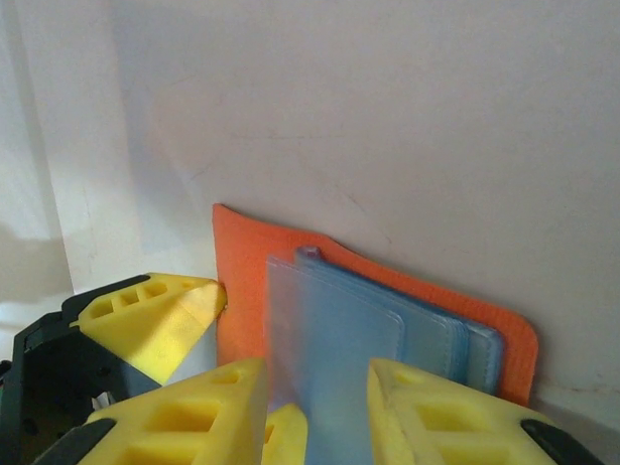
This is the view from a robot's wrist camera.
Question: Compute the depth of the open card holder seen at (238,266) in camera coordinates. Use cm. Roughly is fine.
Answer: Around 18 cm.

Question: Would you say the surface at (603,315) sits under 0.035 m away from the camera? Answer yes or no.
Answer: No

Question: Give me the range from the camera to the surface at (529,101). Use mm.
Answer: Estimated at 78 mm.

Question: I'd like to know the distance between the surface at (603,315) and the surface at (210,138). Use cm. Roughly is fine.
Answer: Just about 16 cm.

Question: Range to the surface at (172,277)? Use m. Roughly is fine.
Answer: Maybe 0.19 m.

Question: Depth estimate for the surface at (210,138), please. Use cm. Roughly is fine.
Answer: Roughly 18 cm.

